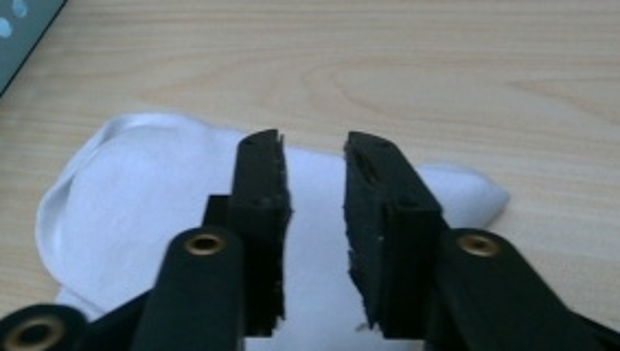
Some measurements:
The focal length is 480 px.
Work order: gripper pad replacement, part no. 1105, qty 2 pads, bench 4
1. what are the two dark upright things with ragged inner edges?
They're the black jaws of the gripper.
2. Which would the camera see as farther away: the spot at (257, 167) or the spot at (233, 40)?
spot at (233, 40)
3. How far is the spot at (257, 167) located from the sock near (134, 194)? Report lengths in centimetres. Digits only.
10.3
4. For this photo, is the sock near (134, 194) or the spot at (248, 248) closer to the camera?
spot at (248, 248)
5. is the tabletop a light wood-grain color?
Yes, it has a light wood-grain look.
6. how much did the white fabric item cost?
Can't tell from a photo.
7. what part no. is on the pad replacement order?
Part no. 1105.
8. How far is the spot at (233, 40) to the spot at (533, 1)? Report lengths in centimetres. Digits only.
13.8
